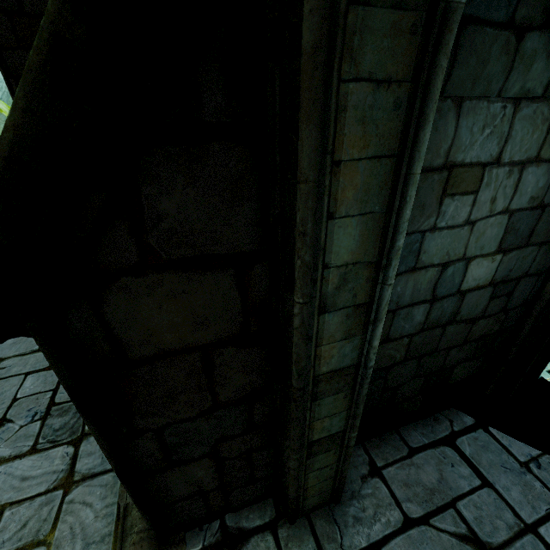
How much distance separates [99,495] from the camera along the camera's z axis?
8.60 ft

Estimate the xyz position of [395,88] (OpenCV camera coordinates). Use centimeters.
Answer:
(40, -61, 91)

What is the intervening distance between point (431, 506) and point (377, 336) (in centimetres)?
224

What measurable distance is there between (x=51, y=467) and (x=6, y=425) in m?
0.96

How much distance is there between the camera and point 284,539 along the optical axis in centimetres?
233

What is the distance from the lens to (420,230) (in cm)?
176

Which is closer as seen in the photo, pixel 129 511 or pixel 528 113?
pixel 528 113

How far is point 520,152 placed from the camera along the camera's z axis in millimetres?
1728

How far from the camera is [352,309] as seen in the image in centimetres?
136

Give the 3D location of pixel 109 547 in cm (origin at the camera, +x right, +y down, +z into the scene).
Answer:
(-138, 228, 229)

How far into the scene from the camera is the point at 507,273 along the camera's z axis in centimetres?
234

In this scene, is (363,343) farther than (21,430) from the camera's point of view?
No

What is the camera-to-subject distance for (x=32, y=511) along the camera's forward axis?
2.52 m

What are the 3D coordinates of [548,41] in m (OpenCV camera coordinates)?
(1.43, -1.22, 1.44)

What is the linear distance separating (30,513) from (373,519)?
122 inches

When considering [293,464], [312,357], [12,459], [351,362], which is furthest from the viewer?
[12,459]

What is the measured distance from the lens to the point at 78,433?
3.13 meters

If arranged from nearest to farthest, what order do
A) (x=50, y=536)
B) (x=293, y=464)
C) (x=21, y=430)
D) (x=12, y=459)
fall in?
(x=293, y=464)
(x=50, y=536)
(x=12, y=459)
(x=21, y=430)

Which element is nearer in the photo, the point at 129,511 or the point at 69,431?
the point at 129,511

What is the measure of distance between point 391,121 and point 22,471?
4.33 metres

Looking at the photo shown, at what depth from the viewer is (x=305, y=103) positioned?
833mm

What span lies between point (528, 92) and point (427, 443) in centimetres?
322

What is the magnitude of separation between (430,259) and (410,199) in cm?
99
